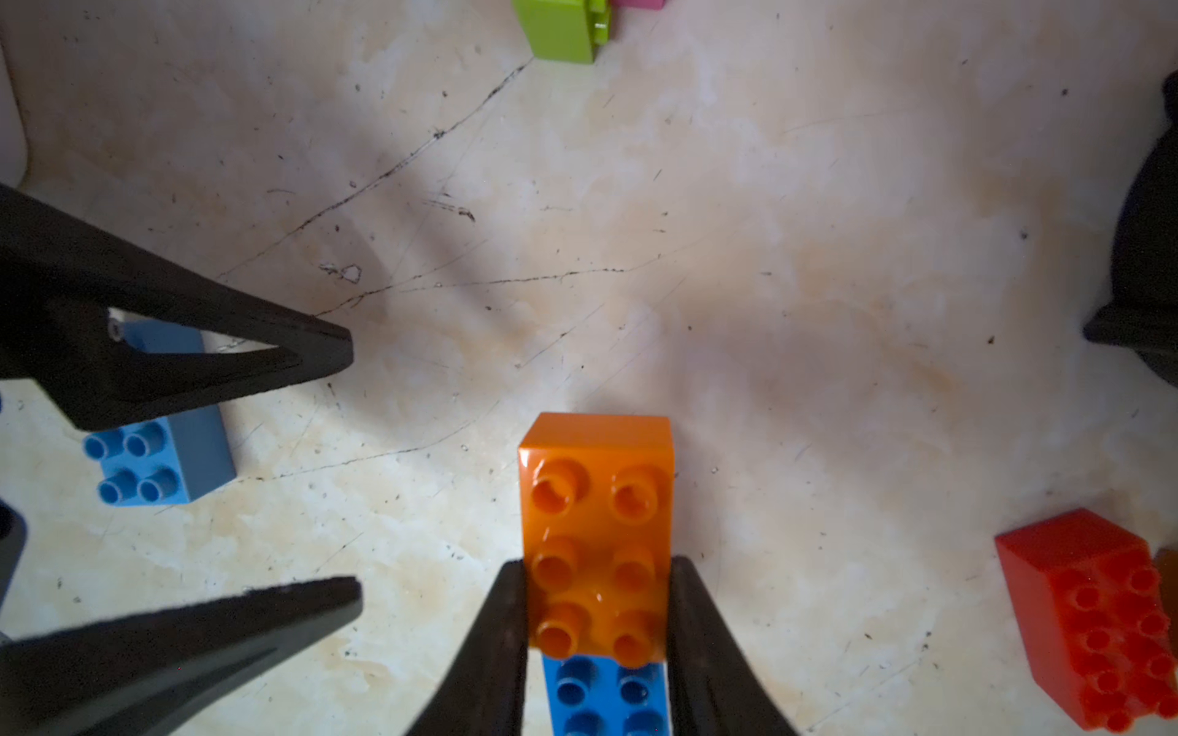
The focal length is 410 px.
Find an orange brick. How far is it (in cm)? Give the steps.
Location: (595, 463)
Opposite edges: (523, 537), (670, 543)
Apparent span = √((670 - 523)² + (543 - 537)²) = 147 px
Actual span ≈ 3.0 cm
Depth = focal length × actual span / apparent span = 410 × 3.0 / 147 = 8.4 cm
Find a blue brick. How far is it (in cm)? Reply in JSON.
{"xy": [165, 461], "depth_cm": 15.1}
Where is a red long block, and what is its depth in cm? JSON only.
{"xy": [1081, 576], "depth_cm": 13.5}
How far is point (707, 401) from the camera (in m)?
0.152
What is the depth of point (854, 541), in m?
0.158
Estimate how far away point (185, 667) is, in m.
0.072
